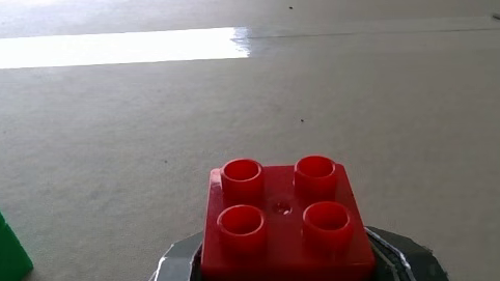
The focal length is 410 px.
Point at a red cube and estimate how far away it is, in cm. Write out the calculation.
Pixel: (287, 258)
Edge pixels: (201, 266), (373, 260)
Size in the image = √((373 − 201)² + (266 − 260)²) = 172 px
Real size ≈ 3.0 cm
Depth = focal length × real size ÷ size in the image = 410 × 3.0 ÷ 172 = 7.2 cm
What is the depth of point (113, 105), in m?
0.206
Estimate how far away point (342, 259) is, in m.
0.071
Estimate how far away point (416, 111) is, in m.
0.177
